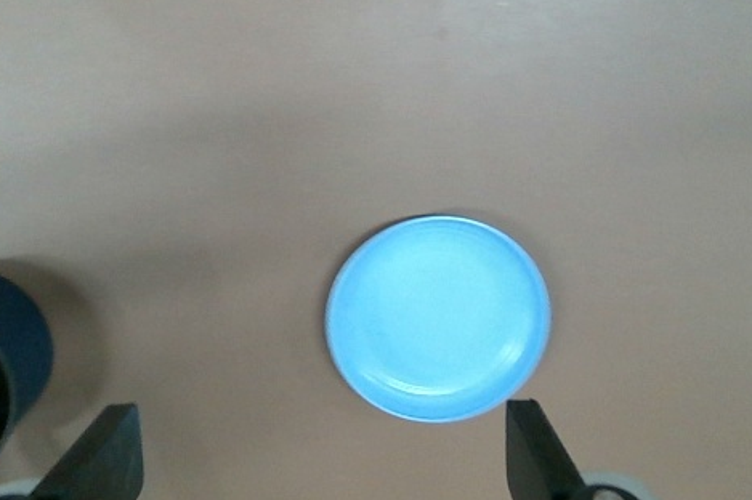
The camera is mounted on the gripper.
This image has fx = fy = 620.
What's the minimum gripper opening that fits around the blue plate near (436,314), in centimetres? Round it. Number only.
20

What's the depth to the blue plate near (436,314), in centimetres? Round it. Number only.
57

